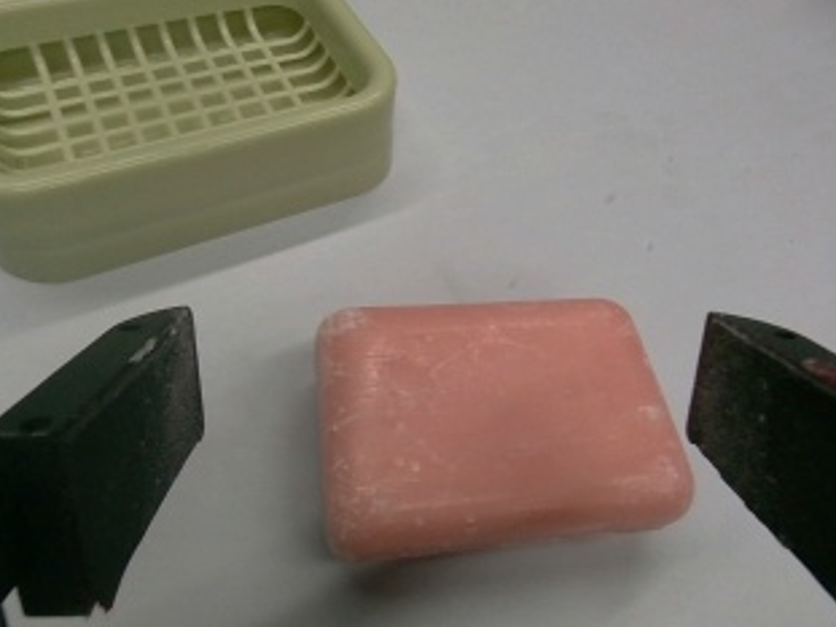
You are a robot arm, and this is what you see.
The pink soap bar: which way does the soap dish at x=159, y=114 have to move to get there, right or left?
right
The soap dish at x=159, y=114 doesn't move, so does the pink soap bar have to travel farther from the camera or closer to the camera to get to it?
farther
To put the soap dish at x=159, y=114 at the pink soap bar, which way in the frame must it move? Answer with up or down.
down
Is the pink soap bar too wide for fingers limited to a 3 centimeters opening? Yes or no?
Yes.
